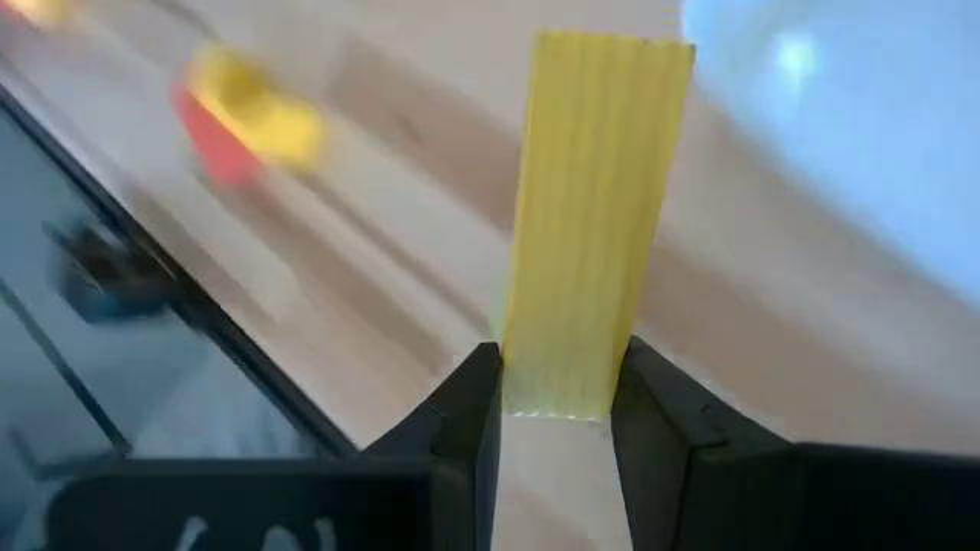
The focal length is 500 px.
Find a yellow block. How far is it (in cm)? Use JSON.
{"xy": [607, 78], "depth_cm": 7.4}
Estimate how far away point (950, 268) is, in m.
0.159
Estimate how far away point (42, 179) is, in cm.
38.3
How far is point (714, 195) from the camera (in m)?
0.187
